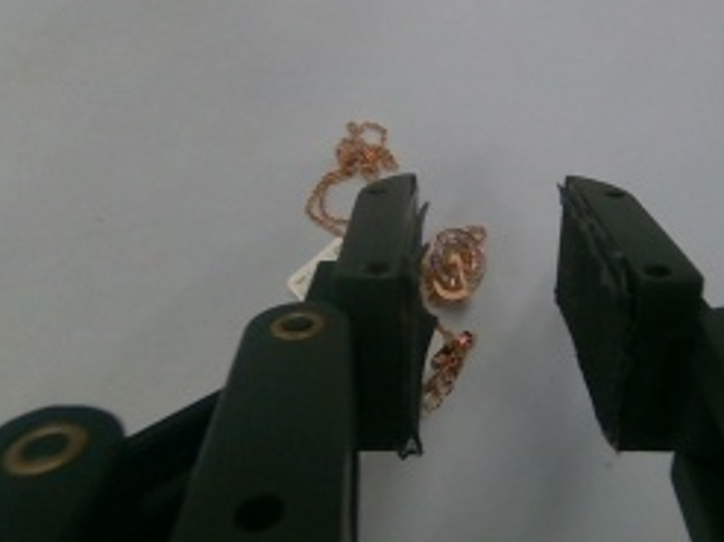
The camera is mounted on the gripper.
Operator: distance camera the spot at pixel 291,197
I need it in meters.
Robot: It's roughly 0.132 m from the lens.
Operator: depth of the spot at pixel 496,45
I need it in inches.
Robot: Roughly 5.4 in from the viewpoint.
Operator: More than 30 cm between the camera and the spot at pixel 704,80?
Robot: Nope
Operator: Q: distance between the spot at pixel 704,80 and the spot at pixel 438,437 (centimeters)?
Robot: 9.9 cm or so.
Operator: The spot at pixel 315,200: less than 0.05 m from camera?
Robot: Nope
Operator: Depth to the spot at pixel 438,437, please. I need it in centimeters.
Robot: That's 12.2 cm.
